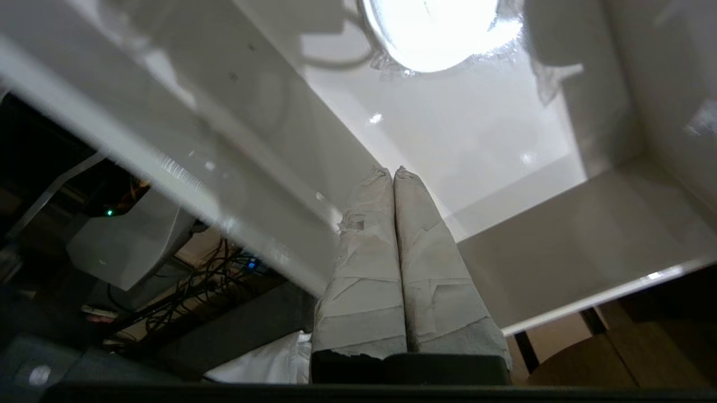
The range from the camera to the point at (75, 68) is 17.0 centimeters.
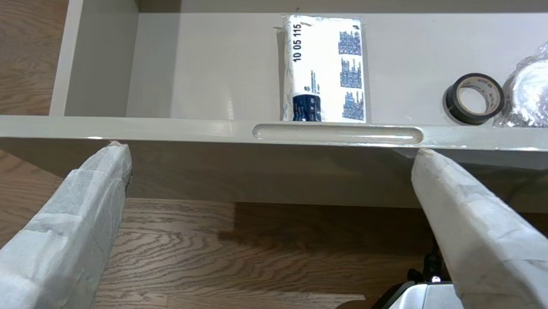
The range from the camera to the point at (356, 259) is 83.2 centimeters.
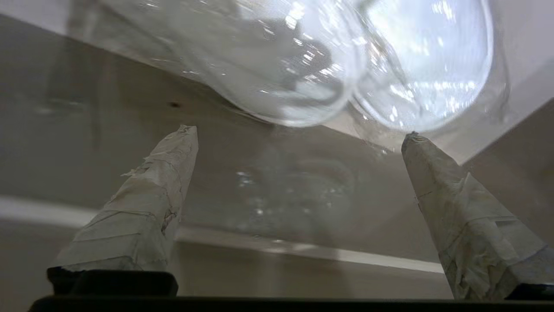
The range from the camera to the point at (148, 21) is 21.1 centimeters.
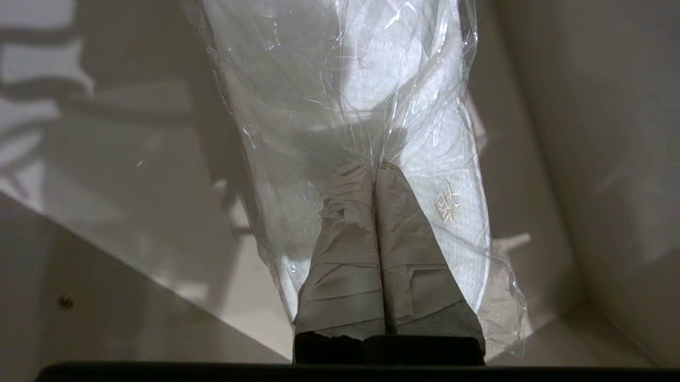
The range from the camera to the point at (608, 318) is 34.0 centimeters.
